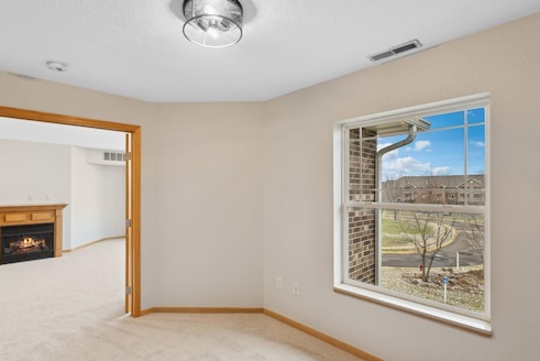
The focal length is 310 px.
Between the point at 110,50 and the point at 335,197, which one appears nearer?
the point at 110,50

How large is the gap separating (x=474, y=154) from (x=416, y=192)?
47 centimetres

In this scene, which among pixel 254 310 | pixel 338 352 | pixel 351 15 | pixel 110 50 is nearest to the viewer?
pixel 351 15

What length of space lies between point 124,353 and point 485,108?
3252 mm

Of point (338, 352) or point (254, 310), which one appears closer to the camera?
point (338, 352)

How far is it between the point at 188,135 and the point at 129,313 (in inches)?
81.2

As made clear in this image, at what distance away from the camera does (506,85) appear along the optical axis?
1957mm

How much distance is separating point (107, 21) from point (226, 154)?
6.23 ft

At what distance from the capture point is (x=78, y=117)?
2854 millimetres

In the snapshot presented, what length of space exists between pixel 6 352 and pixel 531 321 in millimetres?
3788

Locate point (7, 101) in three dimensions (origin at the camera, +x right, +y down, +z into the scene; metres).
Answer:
(-2.16, -0.65, 2.43)

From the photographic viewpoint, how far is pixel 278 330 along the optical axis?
3040 millimetres

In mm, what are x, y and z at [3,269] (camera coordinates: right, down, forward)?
(-4648, 1543, 5135)

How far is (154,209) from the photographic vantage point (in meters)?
3.41

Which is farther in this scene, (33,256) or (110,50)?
(33,256)

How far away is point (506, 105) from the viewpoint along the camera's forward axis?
6.42 feet

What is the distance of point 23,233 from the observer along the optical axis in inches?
226

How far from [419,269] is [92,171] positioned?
7.45m

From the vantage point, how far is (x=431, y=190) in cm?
241

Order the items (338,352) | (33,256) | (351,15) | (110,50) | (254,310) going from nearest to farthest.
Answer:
(351,15)
(110,50)
(338,352)
(254,310)
(33,256)

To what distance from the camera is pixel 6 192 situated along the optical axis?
5706mm

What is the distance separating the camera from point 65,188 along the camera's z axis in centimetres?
650

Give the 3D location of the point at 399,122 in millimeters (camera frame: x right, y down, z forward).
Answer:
(1040, -467, 2611)
